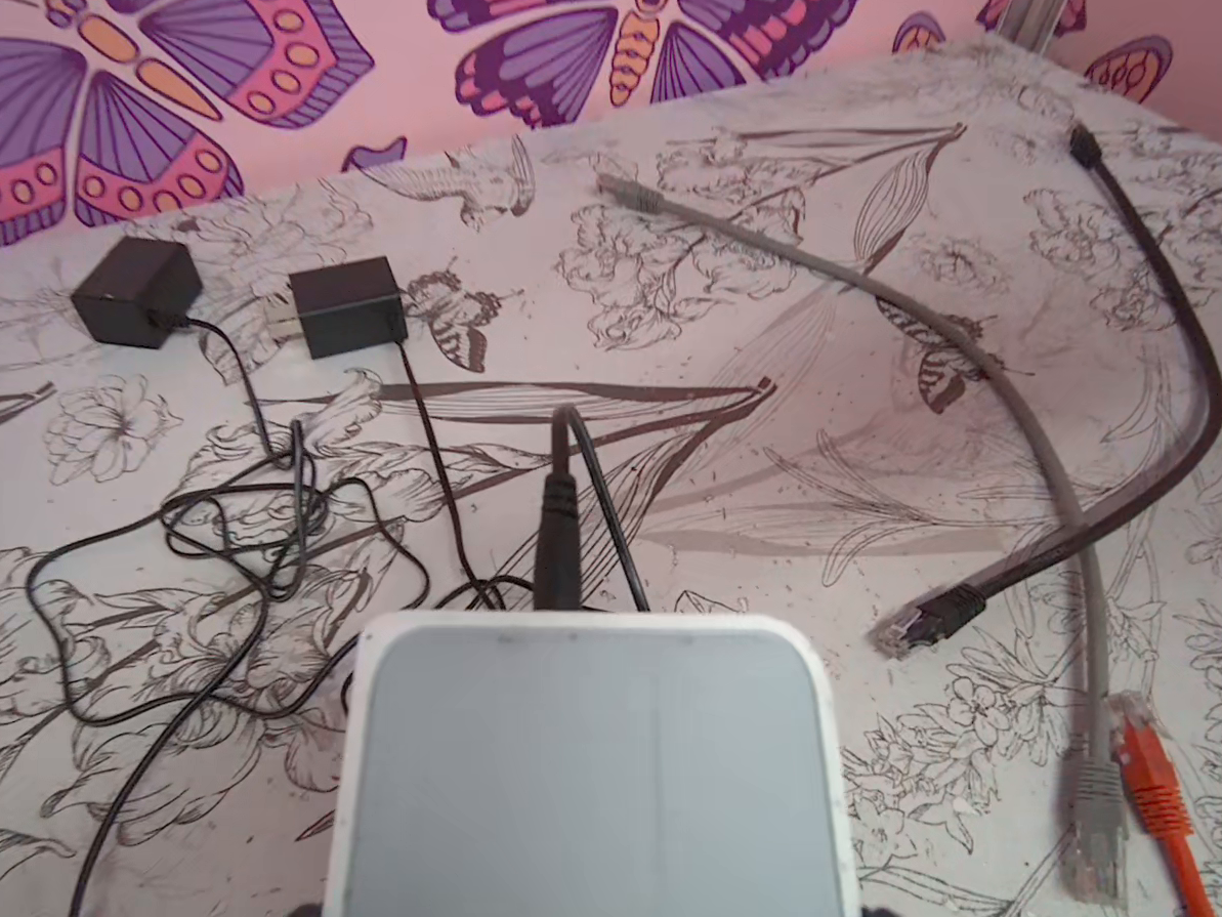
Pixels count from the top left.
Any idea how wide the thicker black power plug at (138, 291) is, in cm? approx. 6.1 centimetres
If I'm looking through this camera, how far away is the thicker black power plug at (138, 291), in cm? approx. 32.4 centimetres
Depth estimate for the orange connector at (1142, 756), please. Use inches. approx. 8.8 inches
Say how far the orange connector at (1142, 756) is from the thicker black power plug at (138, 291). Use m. approx. 0.440 metres
